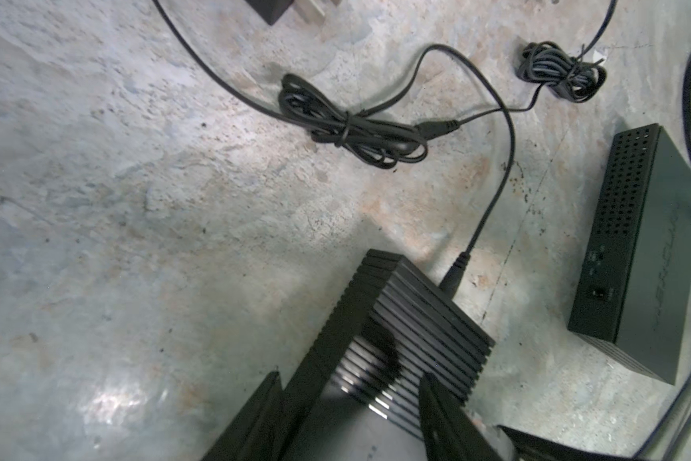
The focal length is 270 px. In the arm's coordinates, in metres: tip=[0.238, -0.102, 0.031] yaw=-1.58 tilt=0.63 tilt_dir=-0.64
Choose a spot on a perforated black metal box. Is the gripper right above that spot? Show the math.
Perforated black metal box: pixel (628, 310)
Spot straight below the gripper: (347, 386)
Gap right in the image ≈ 0.204 m
Gap up in the image ≈ 0.004 m
Image right, in the arm's axes = (cos(yaw), sin(yaw)) = (cos(-1.58), sin(-1.58)) = (-0.009, -1.000)
Image up, in the arm's axes = (-sin(yaw), cos(yaw)) = (1.000, -0.009)
Move = gap right · image right + gap up · image up = 0.204 · (-0.009, -1.000) + 0.004 · (1.000, -0.009) = (0.002, -0.204) m
Goal = tip + move = (0.238, -0.102) + (0.002, -0.204) = (0.240, -0.306) m
Distance to move = √(0.002² + (-0.204)²) = 0.204 m
Lined up (within 0.02 m)? 0.204 ≥ 0.02, so no
